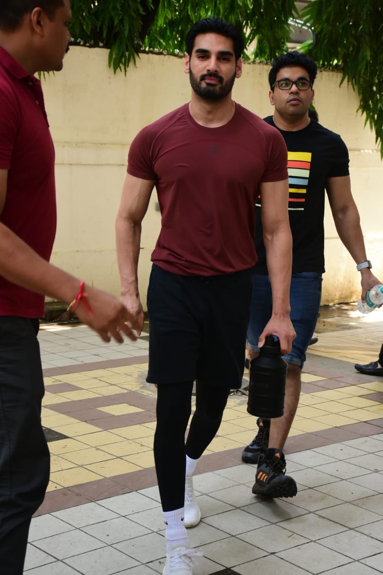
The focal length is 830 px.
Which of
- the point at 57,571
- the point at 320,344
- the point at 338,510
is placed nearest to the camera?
the point at 57,571

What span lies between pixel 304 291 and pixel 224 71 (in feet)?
4.73

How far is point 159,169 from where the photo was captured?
11.3 ft

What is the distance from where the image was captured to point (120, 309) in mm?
2318

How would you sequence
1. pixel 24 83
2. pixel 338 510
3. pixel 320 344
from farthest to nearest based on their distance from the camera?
pixel 320 344
pixel 338 510
pixel 24 83

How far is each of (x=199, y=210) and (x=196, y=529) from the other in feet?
4.85

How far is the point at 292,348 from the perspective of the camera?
4.33m

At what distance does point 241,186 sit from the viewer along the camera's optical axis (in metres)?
3.42

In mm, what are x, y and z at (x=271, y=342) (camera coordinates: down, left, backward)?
(246, -354, -3660)

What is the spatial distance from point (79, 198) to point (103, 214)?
1.10 ft

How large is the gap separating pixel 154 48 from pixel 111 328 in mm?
9029

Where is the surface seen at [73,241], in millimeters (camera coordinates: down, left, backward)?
(-504, 1293, -9047)

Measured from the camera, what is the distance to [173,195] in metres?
3.42

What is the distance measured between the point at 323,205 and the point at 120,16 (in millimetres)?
5181

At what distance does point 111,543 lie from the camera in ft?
11.8

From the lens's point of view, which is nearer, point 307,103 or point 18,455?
point 18,455

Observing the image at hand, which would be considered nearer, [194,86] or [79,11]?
[194,86]

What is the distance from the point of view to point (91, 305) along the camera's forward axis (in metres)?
2.30

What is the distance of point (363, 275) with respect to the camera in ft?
16.0

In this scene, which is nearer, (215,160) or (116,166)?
(215,160)

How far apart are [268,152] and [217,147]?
25 cm

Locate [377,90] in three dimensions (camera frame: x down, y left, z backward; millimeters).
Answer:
(-2479, -2351, -10430)

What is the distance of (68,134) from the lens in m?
8.88
